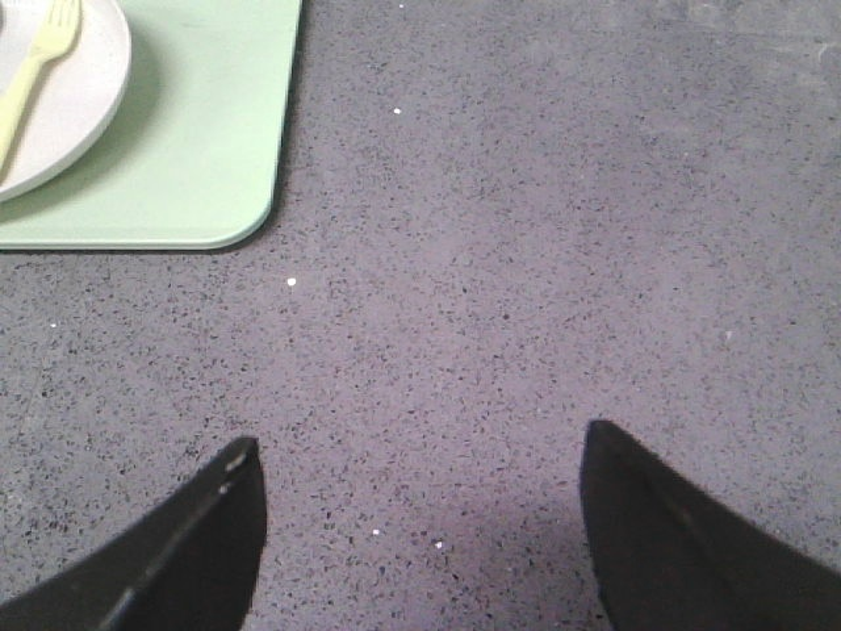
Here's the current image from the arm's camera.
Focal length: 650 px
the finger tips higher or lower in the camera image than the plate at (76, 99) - lower
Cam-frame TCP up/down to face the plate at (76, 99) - up
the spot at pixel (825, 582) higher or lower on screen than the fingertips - lower
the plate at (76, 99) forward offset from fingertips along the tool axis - 34 cm
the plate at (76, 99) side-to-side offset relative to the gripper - left by 23 cm
